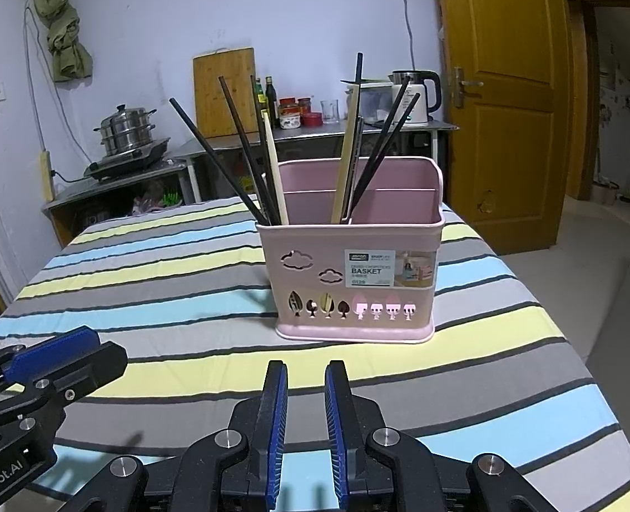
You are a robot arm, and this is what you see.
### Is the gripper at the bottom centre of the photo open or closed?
Open

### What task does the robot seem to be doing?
Putting chopsticks in or taking them out of a basket

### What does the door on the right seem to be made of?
Wood

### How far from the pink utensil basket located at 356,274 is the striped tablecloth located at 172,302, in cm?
around 22.9 cm

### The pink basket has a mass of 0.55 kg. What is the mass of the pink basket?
The pink basket has a mass of 0.55 kg.

